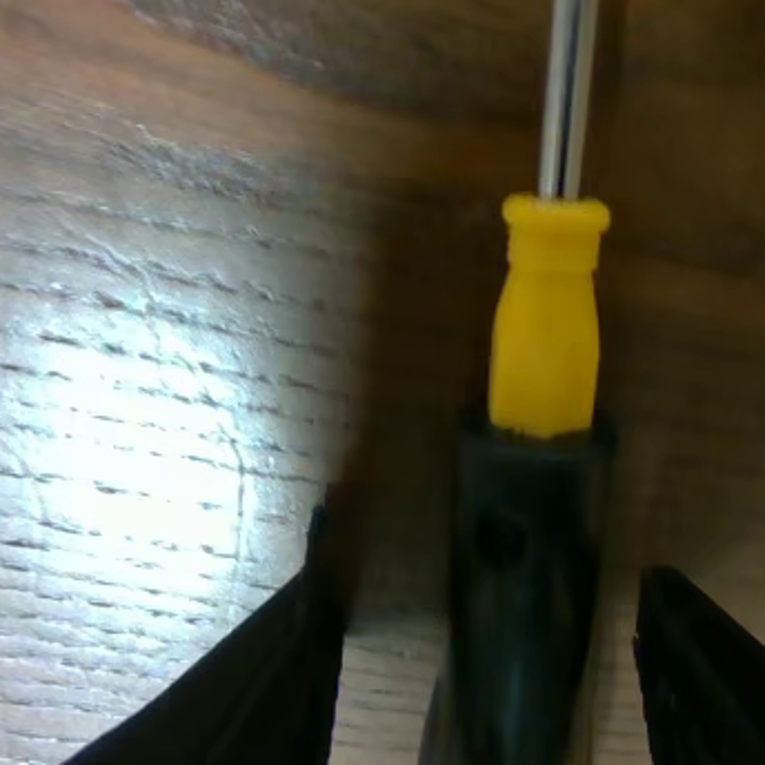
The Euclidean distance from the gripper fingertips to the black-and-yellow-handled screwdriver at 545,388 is 0.04 metres.
